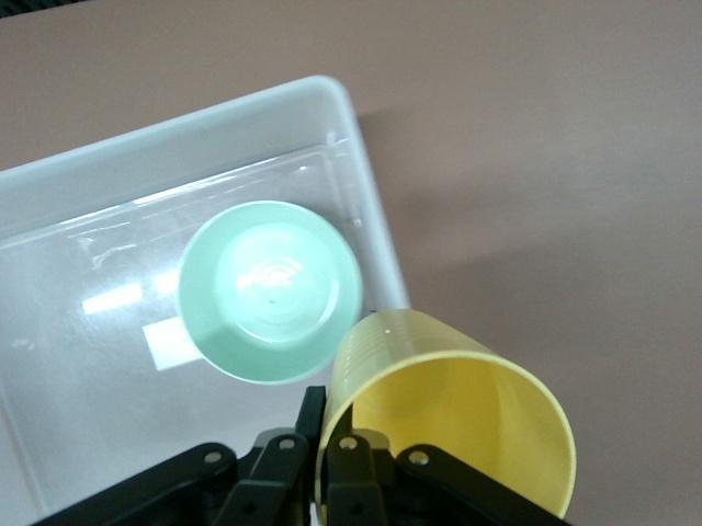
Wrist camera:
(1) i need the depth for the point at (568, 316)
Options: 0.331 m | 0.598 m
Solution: 0.331 m
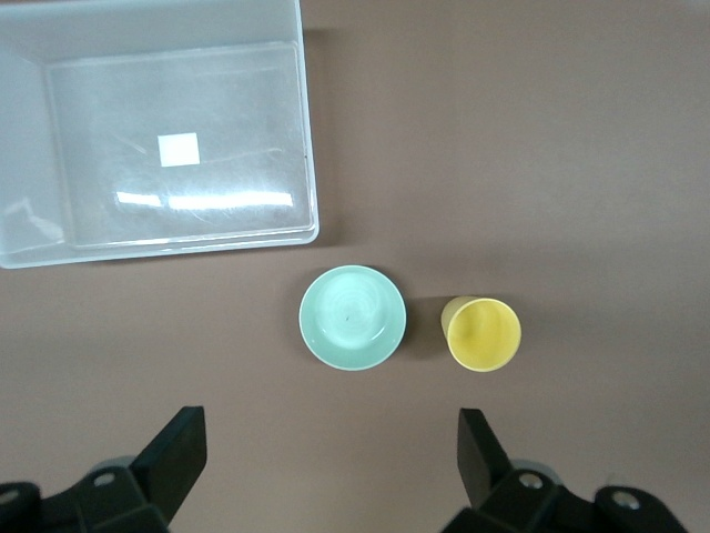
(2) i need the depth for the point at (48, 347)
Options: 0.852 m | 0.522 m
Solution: 0.522 m
